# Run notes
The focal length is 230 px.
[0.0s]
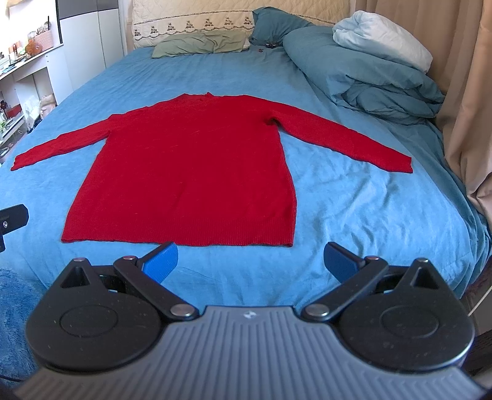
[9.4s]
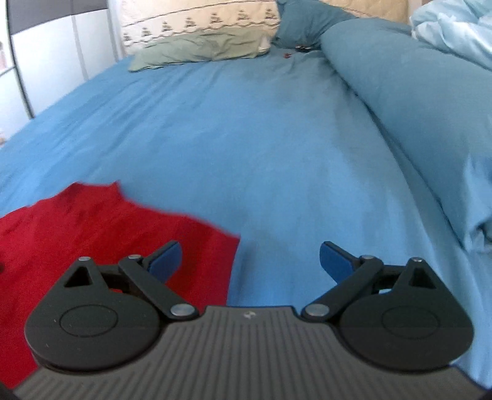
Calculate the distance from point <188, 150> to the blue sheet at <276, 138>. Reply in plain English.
That's roughly 13.2 centimeters.

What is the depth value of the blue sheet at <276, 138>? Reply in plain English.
Around 32.7 centimeters.

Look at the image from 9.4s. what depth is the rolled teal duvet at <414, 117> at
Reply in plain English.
23.0 centimeters from the camera.

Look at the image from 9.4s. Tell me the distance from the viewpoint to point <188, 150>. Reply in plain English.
About 32.6 centimeters.

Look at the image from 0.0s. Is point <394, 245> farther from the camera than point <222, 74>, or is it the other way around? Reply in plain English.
Point <222, 74> is farther.

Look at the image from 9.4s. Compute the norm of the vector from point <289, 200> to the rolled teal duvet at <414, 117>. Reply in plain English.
Around 20.7 centimeters.

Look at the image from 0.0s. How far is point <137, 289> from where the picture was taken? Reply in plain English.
Point <137, 289> sits about 6.7 centimeters away.

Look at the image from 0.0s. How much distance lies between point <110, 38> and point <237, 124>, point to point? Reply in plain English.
About 168.5 centimeters.

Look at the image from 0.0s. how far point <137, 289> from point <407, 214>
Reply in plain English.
They're about 48.0 centimeters apart.

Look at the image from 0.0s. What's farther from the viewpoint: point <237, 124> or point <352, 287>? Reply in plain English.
Looks like point <237, 124>.

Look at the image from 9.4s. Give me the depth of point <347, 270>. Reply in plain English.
The depth is 9.6 centimeters.

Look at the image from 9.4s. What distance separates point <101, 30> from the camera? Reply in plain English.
Approximately 101.3 centimeters.

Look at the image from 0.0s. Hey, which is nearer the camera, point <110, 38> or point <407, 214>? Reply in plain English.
That would be point <407, 214>.

